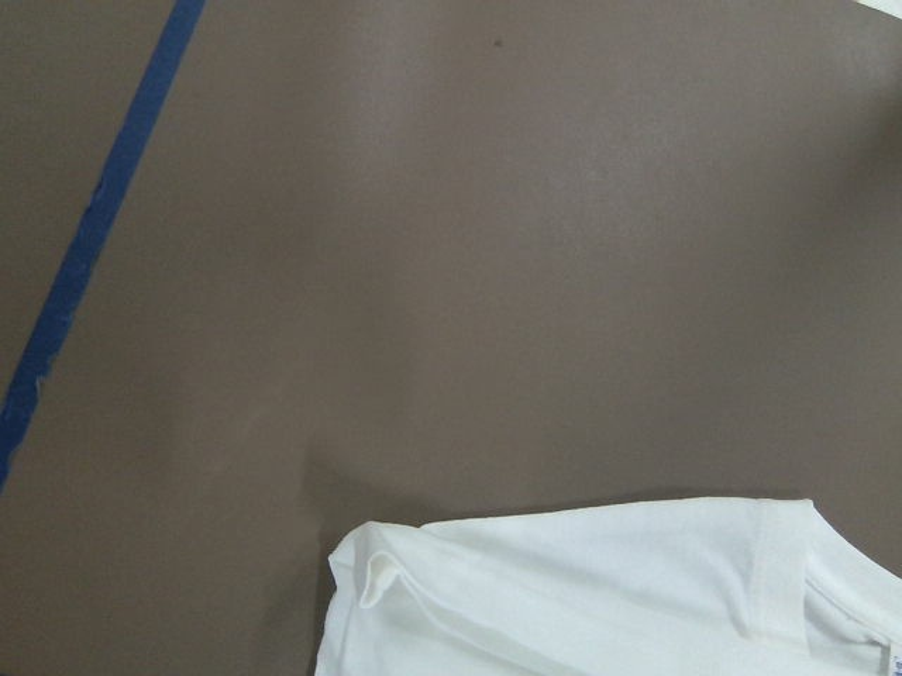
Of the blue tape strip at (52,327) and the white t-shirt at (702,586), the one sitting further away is the white t-shirt.
